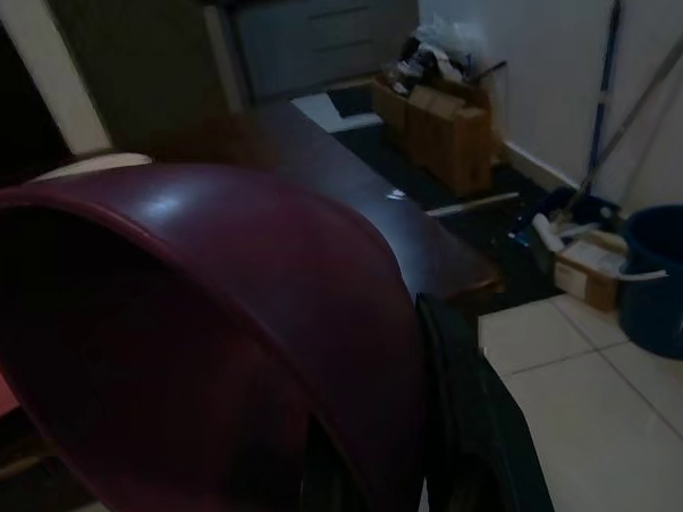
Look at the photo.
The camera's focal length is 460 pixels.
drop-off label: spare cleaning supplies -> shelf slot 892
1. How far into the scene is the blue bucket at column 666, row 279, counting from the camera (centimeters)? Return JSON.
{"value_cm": 92.0}
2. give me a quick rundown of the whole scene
A dim room with a big maroon bowl close to the camera, and a dark brown wooden surface behind it. Along the white wall there are cardboard boxes, long-handled poles and a blue bucket, with pale floor tiles in front.
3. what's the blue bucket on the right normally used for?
Holding water for cleaning
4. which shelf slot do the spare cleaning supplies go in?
They go in shelf slot 892.
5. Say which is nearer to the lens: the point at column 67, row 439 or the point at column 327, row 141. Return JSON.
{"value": "point at column 67, row 439"}
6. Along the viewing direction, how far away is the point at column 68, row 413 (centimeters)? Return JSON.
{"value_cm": 11.3}
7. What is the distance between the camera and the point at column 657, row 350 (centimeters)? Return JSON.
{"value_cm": 102.8}
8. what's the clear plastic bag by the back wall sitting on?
It's on top of the cardboard boxes with some other stuff.
